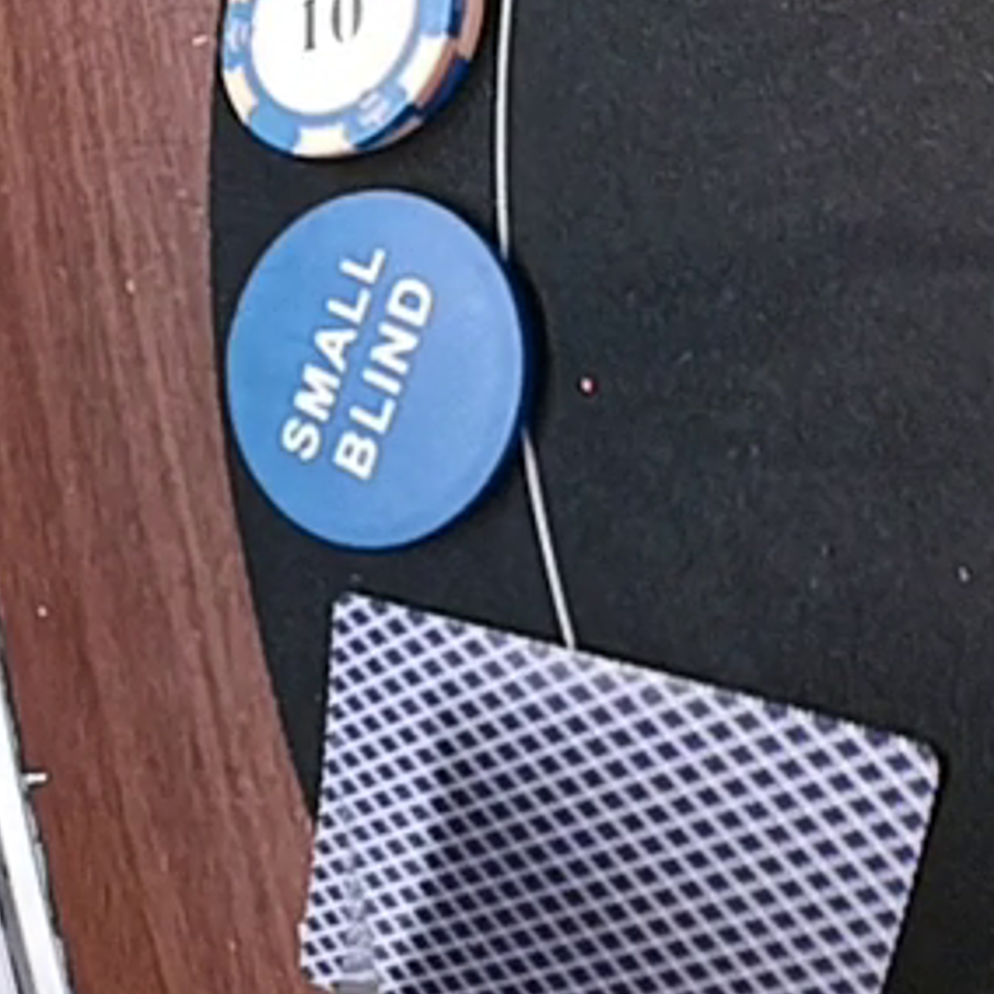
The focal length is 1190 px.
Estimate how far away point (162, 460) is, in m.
0.188
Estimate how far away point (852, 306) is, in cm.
12.2
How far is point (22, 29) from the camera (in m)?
0.195
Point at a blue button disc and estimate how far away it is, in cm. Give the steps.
Pixel: (379, 323)
Edge pixels: (378, 190), (378, 547)
Apparent size = 547 − 190 = 357 px
Actual size ≈ 4.8 cm
Distance = focal length × actual size / apparent size = 1190 × 4.8 / 357 = 16.0 cm
